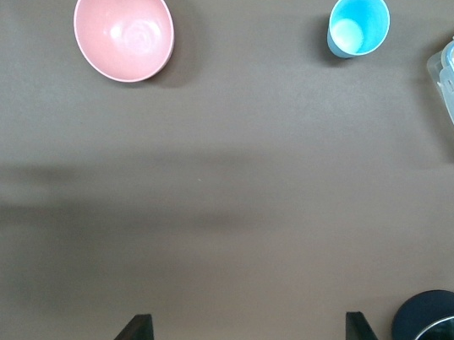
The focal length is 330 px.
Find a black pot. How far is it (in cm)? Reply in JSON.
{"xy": [452, 332], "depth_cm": 57.2}
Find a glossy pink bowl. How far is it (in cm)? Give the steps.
Position in the image: (123, 34)
Edge pixels: (76, 38), (173, 38)
Apparent size = 173 - 76 = 97 px
Actual size ~ 13.1 cm
Distance = focal length * actual size / apparent size = 330 * 13.1 / 97 = 44.6 cm
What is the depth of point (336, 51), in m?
0.468
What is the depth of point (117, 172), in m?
0.539
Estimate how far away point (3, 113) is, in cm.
51.7
